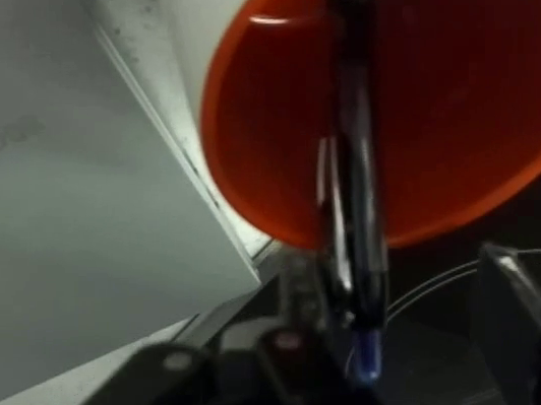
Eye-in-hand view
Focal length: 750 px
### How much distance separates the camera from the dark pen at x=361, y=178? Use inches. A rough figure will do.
6 inches

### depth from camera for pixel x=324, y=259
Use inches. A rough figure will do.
6 inches

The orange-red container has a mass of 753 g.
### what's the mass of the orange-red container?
753 g

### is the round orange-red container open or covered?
It's open, with its inside showing.

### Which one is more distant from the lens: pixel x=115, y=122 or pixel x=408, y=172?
pixel x=115, y=122

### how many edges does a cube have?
A cube has 12 edges.

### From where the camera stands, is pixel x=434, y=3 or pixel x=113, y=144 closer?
pixel x=434, y=3

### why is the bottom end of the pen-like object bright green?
It isn't green, it's blue.

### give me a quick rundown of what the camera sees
A dark, shiny pen-like object is close to the camera, in front of a round orange-red container. Below is a black surface with thin curved pale lines, and a flat grey panel fills the left side. The image is fairly blurry, with dark gripper parts along the bottom.

